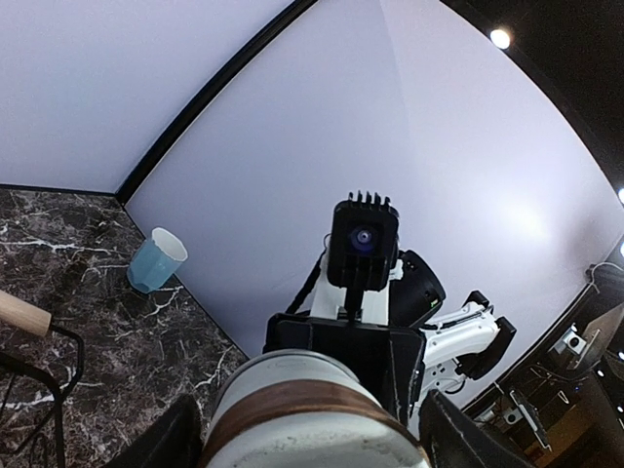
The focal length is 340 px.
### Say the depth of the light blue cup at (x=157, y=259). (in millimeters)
Roughly 544 mm

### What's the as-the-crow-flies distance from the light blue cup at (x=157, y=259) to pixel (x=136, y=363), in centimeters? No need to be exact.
Roughly 18 cm

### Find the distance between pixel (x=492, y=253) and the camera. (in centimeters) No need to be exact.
Roughly 67 cm

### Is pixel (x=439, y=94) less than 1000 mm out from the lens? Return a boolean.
True

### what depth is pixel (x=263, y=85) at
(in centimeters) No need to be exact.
Roughly 75 cm

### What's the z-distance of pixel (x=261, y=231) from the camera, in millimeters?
Roughly 763 mm

